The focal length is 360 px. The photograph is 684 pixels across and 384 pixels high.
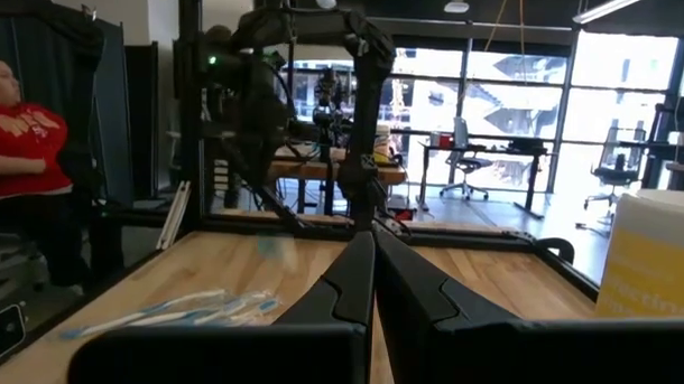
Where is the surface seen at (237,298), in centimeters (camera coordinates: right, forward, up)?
(-14.4, 50.2, -14.6)

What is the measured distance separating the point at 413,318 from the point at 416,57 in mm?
4736

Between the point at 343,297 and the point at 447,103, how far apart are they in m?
4.79

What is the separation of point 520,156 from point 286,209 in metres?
4.34

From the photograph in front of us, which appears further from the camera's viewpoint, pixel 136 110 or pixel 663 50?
pixel 663 50

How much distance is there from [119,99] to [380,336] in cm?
349.7

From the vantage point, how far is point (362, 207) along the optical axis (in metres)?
0.76

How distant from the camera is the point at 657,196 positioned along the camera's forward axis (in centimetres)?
28.8

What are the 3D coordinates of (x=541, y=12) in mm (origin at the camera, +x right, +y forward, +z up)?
(2358, 4227, 2124)

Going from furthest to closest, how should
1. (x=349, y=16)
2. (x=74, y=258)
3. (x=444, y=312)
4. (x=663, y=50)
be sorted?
(x=663, y=50), (x=74, y=258), (x=349, y=16), (x=444, y=312)

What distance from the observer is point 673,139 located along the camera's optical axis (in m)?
3.44

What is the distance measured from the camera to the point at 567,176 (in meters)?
4.48

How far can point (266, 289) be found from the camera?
21.38 inches

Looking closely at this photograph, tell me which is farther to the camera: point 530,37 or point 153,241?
point 530,37

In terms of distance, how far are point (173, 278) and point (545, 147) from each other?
4.77 metres

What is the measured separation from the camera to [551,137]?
14.700ft

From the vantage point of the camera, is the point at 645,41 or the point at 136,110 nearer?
the point at 136,110

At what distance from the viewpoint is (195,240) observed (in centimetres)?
72.2

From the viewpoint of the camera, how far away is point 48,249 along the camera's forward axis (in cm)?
178.6

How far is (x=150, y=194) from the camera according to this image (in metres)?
3.52

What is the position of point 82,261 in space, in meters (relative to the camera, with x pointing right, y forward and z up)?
(-1.320, 1.855, -0.354)

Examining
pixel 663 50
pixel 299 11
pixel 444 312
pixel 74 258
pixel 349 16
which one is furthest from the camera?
pixel 663 50

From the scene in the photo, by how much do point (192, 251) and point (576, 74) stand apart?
16.567 feet
